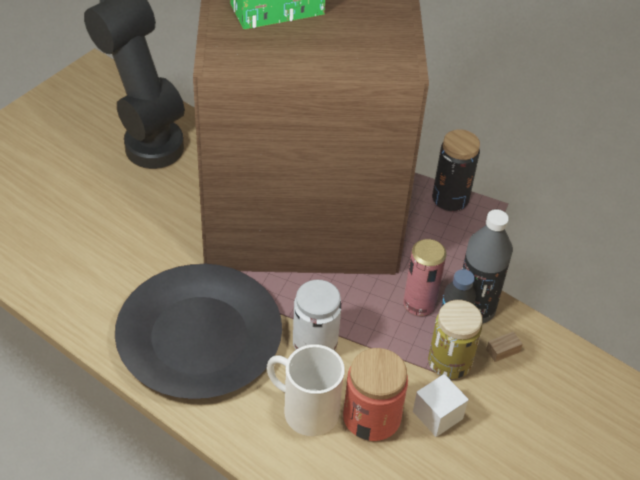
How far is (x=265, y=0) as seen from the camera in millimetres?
1491

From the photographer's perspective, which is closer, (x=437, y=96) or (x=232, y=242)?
(x=232, y=242)

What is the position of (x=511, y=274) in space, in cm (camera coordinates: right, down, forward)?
(50.3, 9.1, 280.0)

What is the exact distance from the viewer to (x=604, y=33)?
3.496 m

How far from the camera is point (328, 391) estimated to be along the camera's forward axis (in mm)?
1477

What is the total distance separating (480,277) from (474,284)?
0.022 metres

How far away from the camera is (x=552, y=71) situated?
3356 millimetres

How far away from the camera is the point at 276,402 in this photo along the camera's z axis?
1.593 meters

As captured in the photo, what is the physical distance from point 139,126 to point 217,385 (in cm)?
50.0

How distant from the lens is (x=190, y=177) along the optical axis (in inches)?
74.48

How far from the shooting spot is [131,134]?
186.6 cm

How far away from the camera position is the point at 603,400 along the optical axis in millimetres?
1622

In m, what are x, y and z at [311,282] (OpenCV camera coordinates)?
(-0.013, 0.063, 1.591)

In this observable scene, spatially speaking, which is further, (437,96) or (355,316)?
(437,96)

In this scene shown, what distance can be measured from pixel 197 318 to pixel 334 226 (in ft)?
0.854

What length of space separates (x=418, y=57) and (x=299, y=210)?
30.9cm

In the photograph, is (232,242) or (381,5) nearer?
(381,5)
